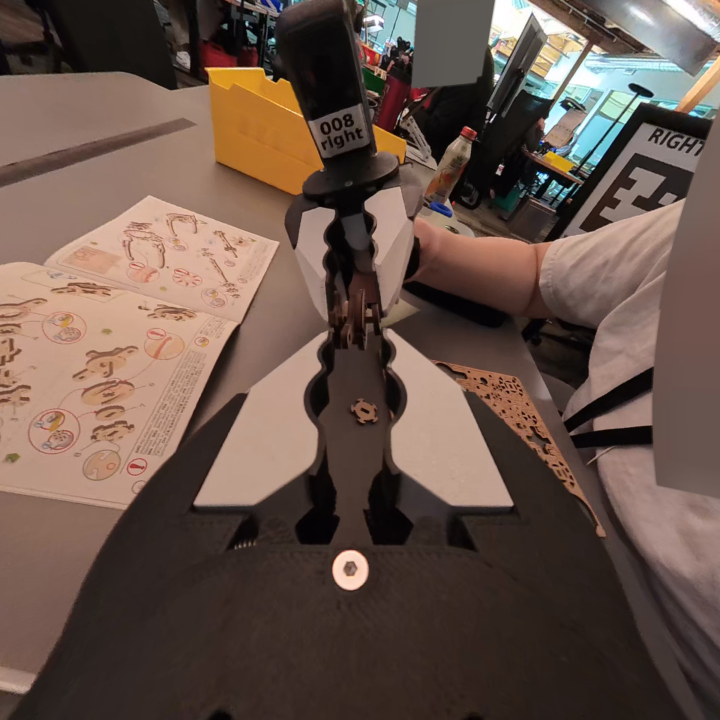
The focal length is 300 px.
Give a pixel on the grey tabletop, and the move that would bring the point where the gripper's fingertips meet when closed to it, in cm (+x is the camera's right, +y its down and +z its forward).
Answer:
(98, 128), offset (-33.4, -28.1, 23.3)

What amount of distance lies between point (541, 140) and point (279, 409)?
5.27 m

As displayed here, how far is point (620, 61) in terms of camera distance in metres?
4.68

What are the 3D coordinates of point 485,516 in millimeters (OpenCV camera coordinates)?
(26, 32, 62)

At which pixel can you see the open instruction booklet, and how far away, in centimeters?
(117, 350), 18.4 centimeters

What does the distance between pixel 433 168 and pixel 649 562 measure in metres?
1.32

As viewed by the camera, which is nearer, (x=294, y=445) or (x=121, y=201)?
(x=294, y=445)

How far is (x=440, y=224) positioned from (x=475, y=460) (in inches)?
27.29

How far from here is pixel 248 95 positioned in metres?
0.38

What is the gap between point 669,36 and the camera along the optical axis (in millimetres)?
4044

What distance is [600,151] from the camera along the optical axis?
4.53 meters

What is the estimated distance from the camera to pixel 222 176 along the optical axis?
0.43 metres

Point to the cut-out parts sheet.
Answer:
[517,420]

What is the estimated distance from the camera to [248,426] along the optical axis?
0.272 ft

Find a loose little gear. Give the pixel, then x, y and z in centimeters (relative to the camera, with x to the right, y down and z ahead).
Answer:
(364,411), at (0.4, 4.1, 24.2)

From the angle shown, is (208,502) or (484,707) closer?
(484,707)

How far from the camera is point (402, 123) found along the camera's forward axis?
1.14 meters

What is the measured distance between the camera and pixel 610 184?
0.64 m

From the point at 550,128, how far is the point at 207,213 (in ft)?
19.21

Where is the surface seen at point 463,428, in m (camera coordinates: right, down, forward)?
(0.028, 0.018, 0.082)

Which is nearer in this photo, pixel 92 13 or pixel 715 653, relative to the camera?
pixel 715 653
